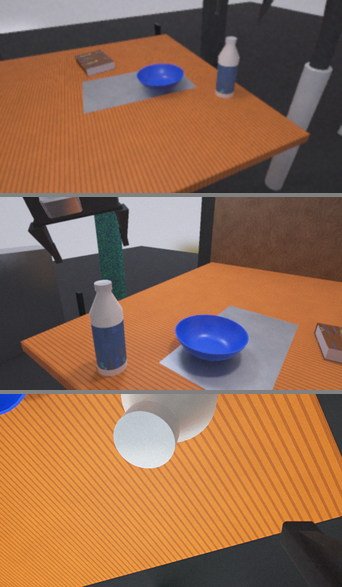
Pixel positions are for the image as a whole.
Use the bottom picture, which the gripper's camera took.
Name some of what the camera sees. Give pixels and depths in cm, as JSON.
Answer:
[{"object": "bottle", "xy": [167, 396], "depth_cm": 14.8}]

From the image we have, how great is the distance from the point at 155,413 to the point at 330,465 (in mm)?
270

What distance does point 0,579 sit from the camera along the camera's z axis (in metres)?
0.627

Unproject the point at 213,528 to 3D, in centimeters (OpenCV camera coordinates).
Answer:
(5.9, 5.3, 41.9)

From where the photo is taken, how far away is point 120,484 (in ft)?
1.324

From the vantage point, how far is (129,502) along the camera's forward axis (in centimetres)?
42.0

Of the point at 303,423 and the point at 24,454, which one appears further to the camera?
the point at 24,454

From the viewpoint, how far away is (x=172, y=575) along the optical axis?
167.6cm

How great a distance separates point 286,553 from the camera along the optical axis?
1.408 metres

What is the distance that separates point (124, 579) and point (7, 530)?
135.6cm

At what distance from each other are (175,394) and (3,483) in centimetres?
39.5

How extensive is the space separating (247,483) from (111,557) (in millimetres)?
269

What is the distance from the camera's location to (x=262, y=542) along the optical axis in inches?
54.83

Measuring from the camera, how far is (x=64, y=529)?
484 mm

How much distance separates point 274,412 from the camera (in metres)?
0.306

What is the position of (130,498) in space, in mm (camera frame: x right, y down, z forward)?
(-58, 10, 414)
